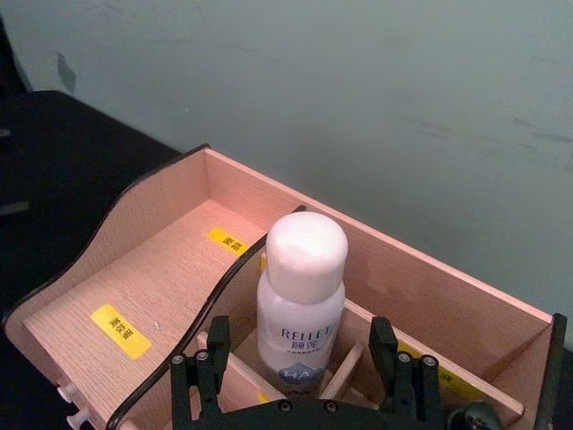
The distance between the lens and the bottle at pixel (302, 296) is 6 inches.
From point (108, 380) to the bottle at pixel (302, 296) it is 5 inches.
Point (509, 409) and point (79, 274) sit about 11 inches from each other.
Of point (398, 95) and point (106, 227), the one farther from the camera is point (398, 95).
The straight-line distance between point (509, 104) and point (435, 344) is 7 inches.
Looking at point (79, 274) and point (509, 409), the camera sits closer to point (509, 409).
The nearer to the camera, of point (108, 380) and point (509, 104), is point (108, 380).
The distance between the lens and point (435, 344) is 10 inches.
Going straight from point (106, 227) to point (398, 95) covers 10 inches.
